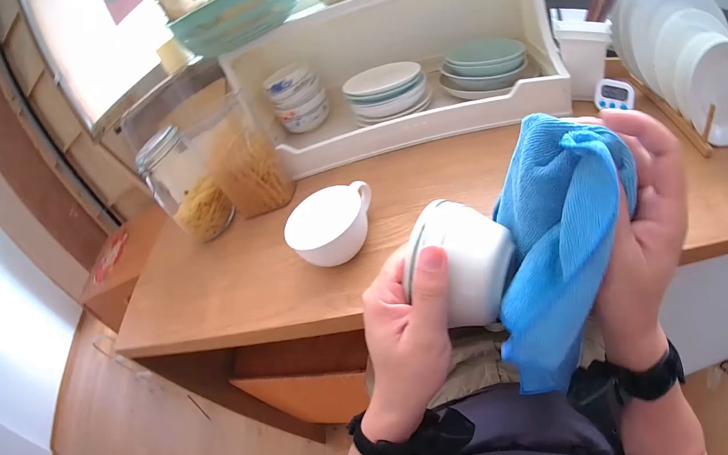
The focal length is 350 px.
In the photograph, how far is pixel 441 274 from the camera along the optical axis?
21.4cm

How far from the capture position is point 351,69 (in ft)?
2.323

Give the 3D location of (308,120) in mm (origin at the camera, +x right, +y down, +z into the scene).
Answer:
(-121, -224, 701)

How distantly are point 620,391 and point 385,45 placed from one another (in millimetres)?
715

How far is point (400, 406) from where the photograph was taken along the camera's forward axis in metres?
0.224

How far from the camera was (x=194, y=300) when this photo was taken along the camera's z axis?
0.514m

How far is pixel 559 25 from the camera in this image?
44.4 cm

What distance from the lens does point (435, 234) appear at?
9.04 inches

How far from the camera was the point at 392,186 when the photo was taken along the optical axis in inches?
20.05

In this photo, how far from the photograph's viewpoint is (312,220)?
16.65 inches

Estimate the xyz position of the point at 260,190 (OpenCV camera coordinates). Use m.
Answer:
(-0.172, -0.063, 0.563)

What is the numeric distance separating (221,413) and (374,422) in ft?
4.957

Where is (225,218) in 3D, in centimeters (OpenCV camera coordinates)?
(-26.2, -2.3, 62.2)

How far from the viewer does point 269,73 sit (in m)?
0.722
